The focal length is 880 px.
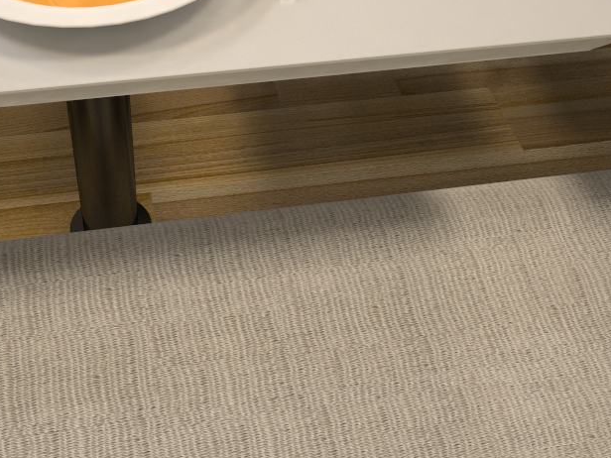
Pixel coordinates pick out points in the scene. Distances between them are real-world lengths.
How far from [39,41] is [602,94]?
151 cm

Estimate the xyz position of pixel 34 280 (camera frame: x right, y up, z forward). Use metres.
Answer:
(-0.28, -0.05, 0.89)

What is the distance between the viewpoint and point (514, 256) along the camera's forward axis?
39.1 inches

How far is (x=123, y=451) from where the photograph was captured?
2.74 feet

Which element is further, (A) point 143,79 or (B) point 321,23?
(B) point 321,23

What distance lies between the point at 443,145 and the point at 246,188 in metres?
0.43

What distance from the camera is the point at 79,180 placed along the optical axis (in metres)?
1.45

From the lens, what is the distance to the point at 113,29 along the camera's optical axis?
2.56ft

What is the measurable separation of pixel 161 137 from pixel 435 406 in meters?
1.03

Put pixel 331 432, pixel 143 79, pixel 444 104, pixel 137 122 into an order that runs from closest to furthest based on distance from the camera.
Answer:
pixel 143 79 < pixel 331 432 < pixel 137 122 < pixel 444 104

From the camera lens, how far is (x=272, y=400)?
879mm

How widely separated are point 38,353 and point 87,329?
54mm

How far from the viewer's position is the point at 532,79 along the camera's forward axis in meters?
1.99

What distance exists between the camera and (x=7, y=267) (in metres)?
0.90

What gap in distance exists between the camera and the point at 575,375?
94 cm

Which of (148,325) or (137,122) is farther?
(137,122)

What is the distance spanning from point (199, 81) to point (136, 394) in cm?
31

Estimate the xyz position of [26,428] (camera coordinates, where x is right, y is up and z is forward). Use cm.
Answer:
(-27, -19, 83)

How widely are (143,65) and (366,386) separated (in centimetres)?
39

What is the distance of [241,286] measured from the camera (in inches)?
36.5

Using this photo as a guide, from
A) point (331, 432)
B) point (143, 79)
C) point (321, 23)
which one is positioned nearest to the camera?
point (143, 79)

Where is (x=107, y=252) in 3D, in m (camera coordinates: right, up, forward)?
(-0.21, -0.03, 0.92)
